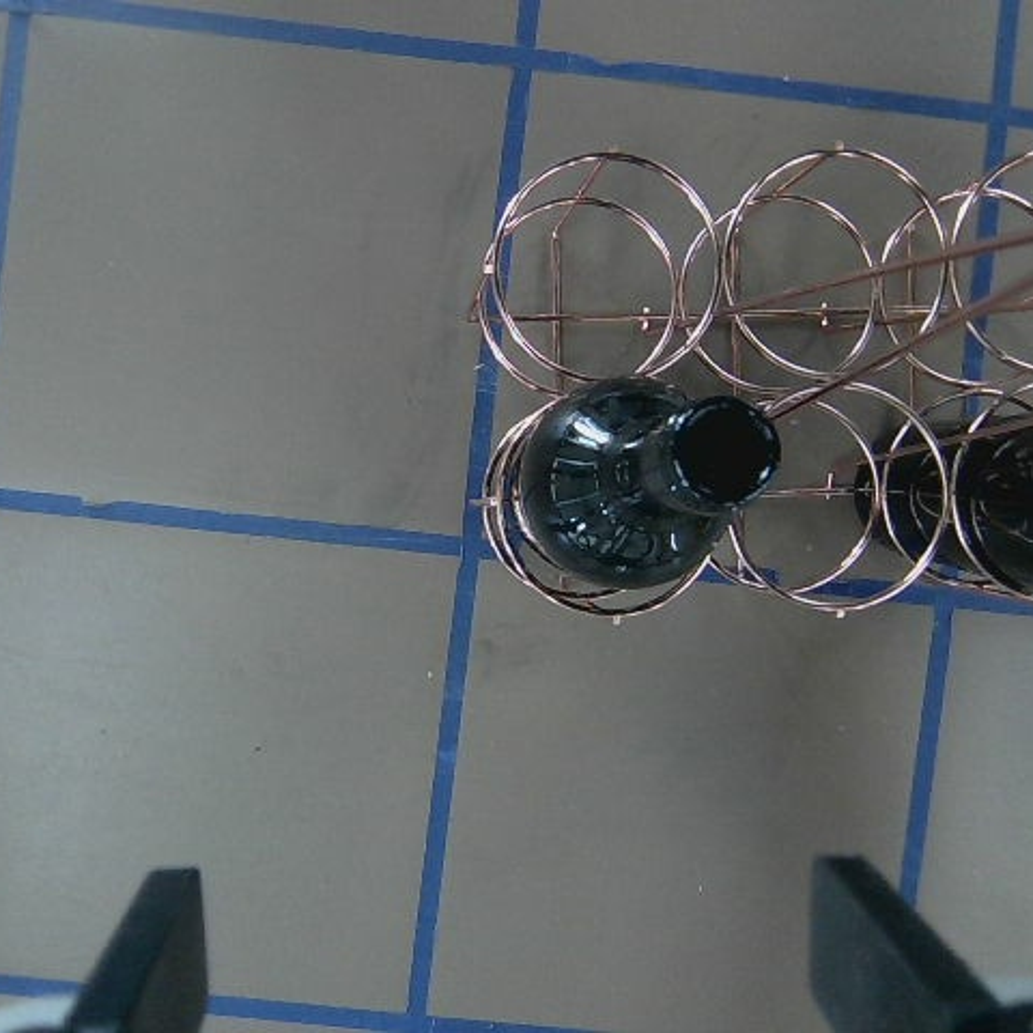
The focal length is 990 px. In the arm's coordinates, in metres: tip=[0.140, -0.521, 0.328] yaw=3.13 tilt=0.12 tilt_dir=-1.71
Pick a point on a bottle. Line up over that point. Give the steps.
Bottle: pixel (663, 446)
Going straight down, the gripper lands at: (444, 652)
Gap right in the picture ≈ 0.046 m
Gap up in the picture ≈ 0.077 m
Picture right, in the arm's axes = (cos(yaw), sin(yaw)) = (cos(3.13), sin(3.13)) = (-1.000, 0.012)
Picture up, in the arm's axes = (-sin(yaw), cos(yaw)) = (-0.012, -1.000)
Move = gap right × picture right + gap up × picture up = 0.046 × (-1.000, 0.012) + 0.077 × (-0.012, -1.000) = (-0.047, -0.076) m
New position = tip + move = (0.140, -0.521) + (-0.047, -0.076) = (0.093, -0.597) m
Distance to move = √((-0.047)² + (-0.076)²) = 0.089 m
Lined up before moving (within 0.02 m)? 0.089 ≥ 0.02, so no
